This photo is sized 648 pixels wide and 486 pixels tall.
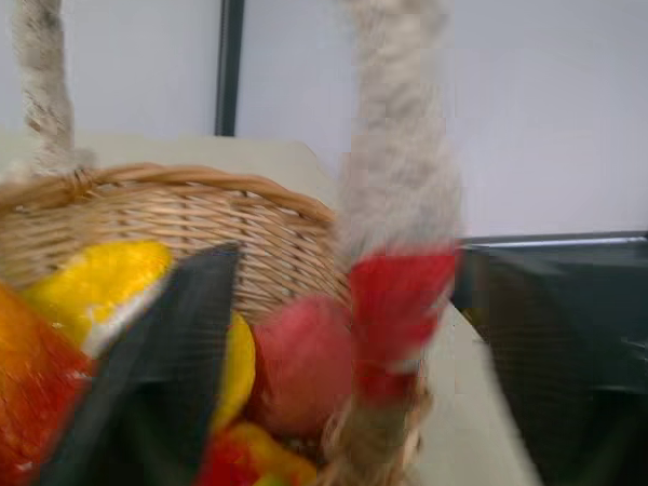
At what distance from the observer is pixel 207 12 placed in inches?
29.66

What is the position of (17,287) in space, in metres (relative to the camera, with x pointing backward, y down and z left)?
(-0.203, 0.022, 0.150)

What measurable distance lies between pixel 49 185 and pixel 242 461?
0.159m

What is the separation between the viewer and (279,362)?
0.645ft

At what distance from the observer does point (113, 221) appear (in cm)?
22.5

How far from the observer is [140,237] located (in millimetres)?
229

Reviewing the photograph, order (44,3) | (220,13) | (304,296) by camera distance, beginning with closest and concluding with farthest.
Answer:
(44,3)
(304,296)
(220,13)

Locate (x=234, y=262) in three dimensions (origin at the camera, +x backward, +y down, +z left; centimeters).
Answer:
(-9.1, 0.4, 1.9)

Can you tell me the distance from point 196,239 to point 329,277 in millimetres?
77

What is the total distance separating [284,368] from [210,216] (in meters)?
0.095

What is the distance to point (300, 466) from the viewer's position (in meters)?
0.174

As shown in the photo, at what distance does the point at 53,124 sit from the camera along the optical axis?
19.2cm

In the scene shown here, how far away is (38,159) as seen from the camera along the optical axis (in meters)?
0.201

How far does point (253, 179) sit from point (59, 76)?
10.0 cm

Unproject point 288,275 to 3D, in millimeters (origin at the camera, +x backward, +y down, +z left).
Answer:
(-239, 18, 20)

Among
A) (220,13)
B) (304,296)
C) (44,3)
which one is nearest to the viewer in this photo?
(44,3)

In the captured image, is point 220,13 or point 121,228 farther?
point 220,13

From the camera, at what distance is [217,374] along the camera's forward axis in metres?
0.083

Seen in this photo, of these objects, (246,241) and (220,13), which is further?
(220,13)

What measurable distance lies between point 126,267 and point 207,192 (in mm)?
60

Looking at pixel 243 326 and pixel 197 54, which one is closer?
pixel 243 326

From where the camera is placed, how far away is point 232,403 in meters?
0.178

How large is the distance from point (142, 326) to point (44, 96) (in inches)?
6.44
